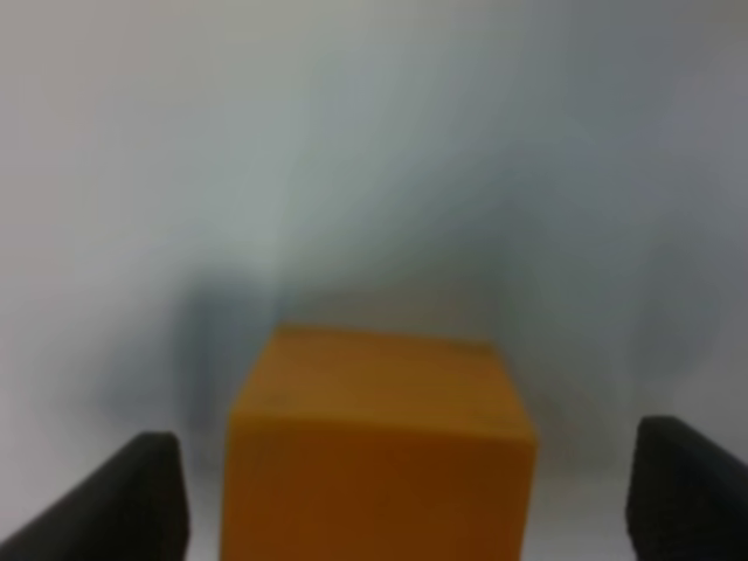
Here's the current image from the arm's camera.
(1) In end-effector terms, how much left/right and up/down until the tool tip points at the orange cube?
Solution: The move is 0.3 cm to the left and 1.9 cm up.
